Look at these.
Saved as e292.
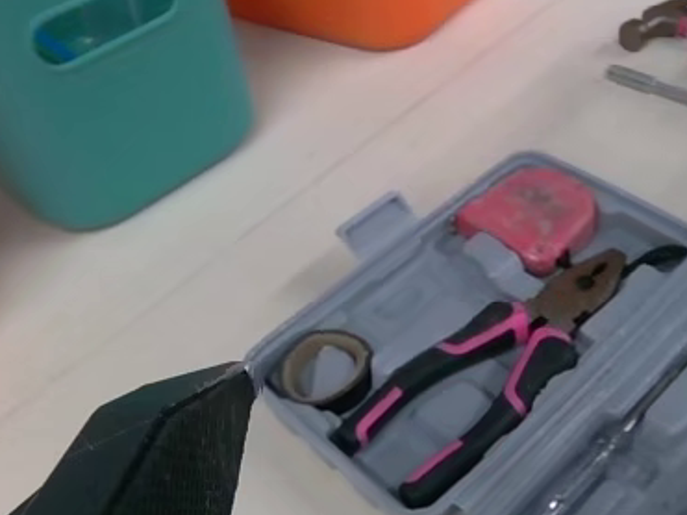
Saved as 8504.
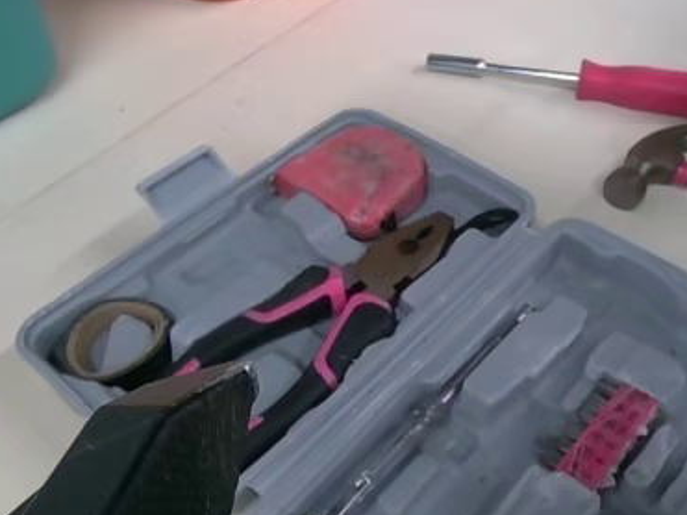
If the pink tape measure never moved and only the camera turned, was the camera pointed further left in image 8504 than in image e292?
no
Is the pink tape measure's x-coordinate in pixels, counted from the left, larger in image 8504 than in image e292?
no
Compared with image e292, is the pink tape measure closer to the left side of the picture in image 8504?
yes
